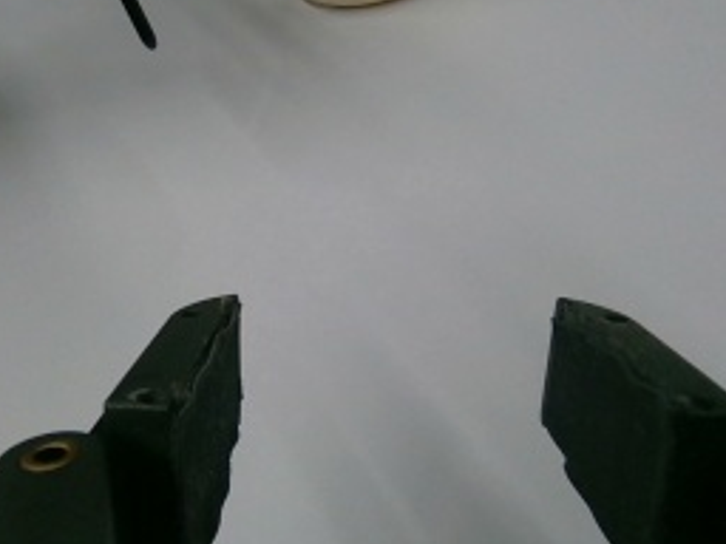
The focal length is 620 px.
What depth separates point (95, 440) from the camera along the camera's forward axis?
6.7cm

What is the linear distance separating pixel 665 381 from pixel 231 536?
0.464 feet

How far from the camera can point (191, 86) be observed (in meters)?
0.334

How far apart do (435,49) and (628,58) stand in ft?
0.291

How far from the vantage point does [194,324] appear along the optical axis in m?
0.090

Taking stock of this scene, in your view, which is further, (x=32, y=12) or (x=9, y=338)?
(x=32, y=12)

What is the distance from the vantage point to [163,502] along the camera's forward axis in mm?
69

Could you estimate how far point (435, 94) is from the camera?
0.289 m

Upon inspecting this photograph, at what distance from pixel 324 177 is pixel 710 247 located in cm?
14.8

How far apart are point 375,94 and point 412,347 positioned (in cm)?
14.3

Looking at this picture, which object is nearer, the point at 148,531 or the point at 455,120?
the point at 148,531

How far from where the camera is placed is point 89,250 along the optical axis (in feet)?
0.875

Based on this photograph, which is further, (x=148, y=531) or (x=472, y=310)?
(x=472, y=310)

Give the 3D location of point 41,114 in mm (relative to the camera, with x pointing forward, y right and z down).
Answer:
(347, -184, -90)

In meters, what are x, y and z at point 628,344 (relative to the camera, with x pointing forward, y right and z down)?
(0.084, 0.036, 0.010)

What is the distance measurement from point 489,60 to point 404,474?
204mm

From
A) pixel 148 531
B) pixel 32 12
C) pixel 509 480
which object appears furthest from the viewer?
pixel 32 12

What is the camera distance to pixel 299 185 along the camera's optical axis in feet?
0.876

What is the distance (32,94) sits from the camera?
0.362 meters

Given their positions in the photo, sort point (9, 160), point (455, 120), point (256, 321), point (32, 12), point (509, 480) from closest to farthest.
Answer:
point (509, 480) → point (256, 321) → point (455, 120) → point (9, 160) → point (32, 12)

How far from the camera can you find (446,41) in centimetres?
31.5

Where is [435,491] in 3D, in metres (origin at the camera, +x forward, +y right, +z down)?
(0.174, 0.020, 0.063)

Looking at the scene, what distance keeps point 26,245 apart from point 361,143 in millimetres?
160
